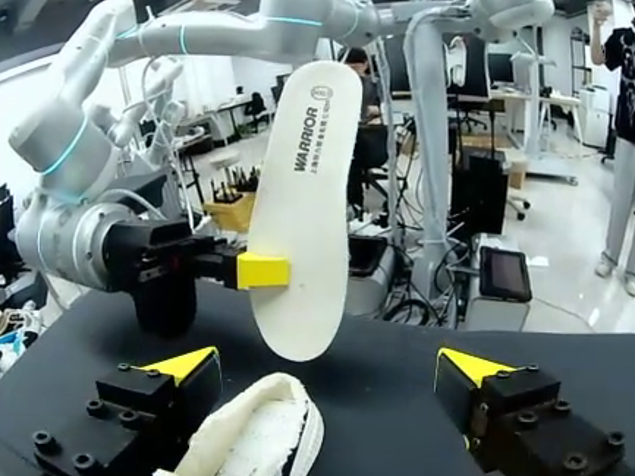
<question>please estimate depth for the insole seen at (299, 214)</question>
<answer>Roughly 23.9 cm.</answer>
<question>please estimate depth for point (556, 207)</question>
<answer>Roughly 200.8 cm.</answer>
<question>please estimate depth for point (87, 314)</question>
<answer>Roughly 45.6 cm.</answer>
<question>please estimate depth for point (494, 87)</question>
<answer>Roughly 309.6 cm.</answer>
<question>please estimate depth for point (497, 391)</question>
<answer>Roughly 6.2 cm.</answer>
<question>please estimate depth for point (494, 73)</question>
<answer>Roughly 296.1 cm.</answer>
